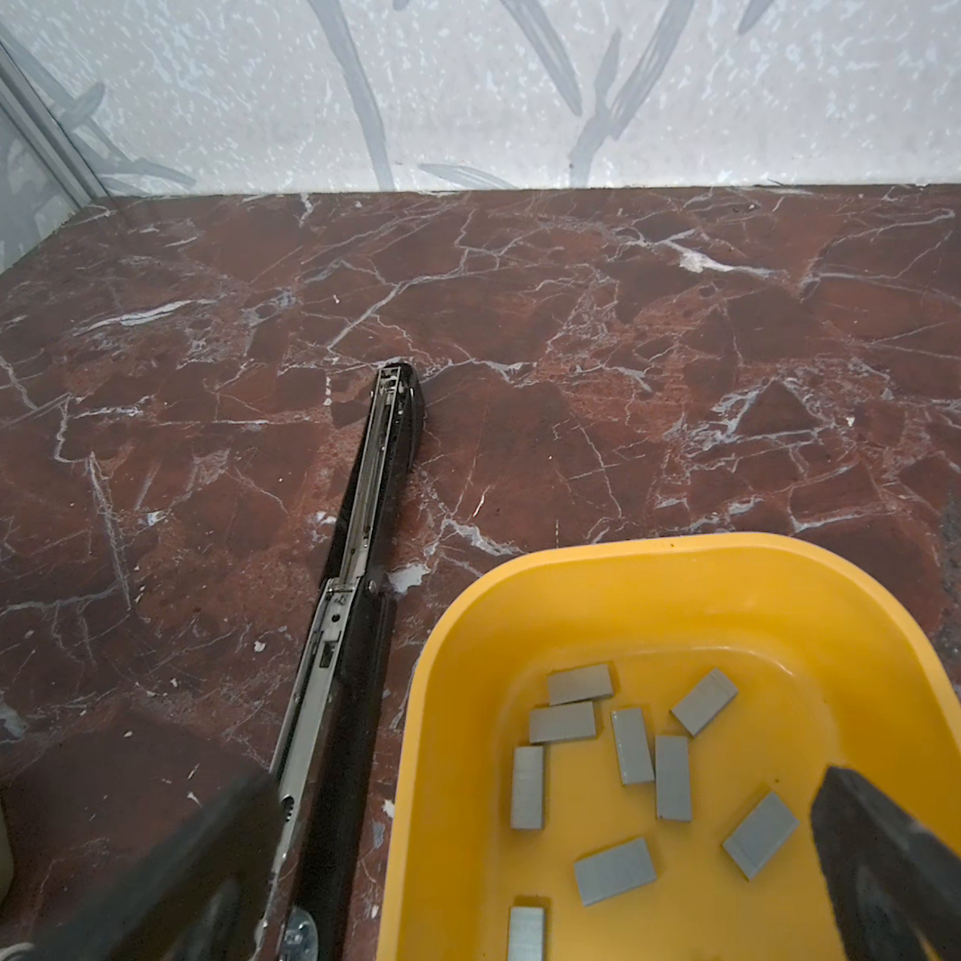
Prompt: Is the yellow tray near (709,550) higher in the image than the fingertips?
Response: yes

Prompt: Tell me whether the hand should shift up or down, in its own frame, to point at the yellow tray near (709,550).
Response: down

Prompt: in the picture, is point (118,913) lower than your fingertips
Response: yes

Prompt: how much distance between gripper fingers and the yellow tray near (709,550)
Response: 121 mm

